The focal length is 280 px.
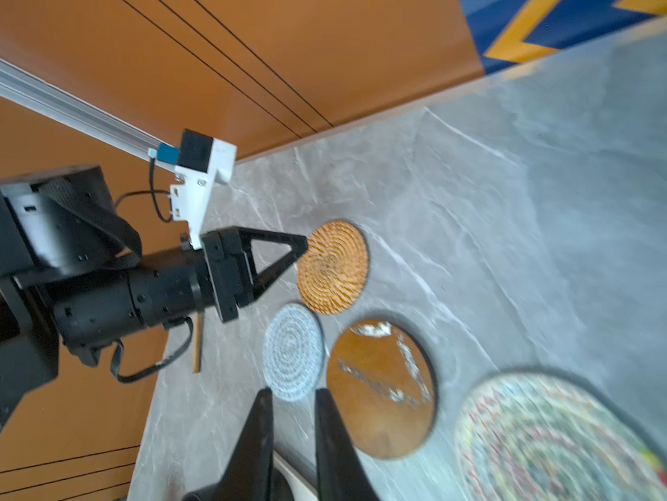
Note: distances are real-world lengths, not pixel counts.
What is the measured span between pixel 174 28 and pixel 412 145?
0.299 m

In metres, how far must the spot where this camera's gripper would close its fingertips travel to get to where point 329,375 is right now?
0.216

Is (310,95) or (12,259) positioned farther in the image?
(310,95)

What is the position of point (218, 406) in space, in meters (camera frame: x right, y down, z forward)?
(-0.180, 0.226, 0.421)

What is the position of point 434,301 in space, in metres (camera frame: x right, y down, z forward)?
(0.088, 0.042, 0.265)

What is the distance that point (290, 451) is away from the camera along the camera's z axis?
0.320 m

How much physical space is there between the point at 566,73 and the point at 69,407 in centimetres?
87.0

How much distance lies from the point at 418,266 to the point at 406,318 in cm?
4.7

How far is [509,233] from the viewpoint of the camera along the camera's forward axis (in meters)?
0.243

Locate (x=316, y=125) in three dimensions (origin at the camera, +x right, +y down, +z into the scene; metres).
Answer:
(-0.030, -0.185, 0.440)

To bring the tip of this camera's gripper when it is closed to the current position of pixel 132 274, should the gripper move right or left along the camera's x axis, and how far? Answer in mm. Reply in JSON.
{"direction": "left", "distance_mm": 139}

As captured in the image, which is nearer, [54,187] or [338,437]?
[338,437]

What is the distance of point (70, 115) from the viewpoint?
47.1cm

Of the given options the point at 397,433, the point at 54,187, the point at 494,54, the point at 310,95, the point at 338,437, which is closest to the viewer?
the point at 338,437

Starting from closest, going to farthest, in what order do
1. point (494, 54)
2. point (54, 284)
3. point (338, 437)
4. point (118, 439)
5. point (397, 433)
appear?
point (338, 437)
point (54, 284)
point (397, 433)
point (494, 54)
point (118, 439)

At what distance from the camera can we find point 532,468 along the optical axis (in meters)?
0.200

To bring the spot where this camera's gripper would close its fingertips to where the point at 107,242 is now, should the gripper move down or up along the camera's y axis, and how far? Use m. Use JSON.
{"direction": "up", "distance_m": 0.053}

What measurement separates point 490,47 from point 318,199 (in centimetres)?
23.0

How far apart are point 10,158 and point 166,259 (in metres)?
0.515

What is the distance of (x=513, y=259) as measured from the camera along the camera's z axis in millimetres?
237

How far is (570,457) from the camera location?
0.628ft

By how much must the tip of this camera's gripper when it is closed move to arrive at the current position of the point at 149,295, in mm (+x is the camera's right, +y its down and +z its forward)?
(-125, -16, 102)

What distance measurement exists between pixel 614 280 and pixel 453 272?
0.307 feet

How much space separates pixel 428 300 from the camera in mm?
268

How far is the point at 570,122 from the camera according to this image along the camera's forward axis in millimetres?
236

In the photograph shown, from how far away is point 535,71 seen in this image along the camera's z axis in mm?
268

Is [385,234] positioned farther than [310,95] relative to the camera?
No
